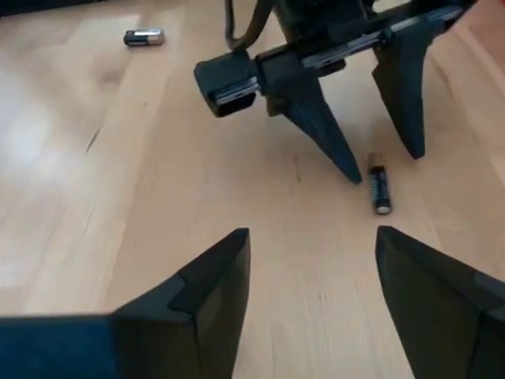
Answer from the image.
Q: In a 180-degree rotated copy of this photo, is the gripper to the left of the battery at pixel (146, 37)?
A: yes
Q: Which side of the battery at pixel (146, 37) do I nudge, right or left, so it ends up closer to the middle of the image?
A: left
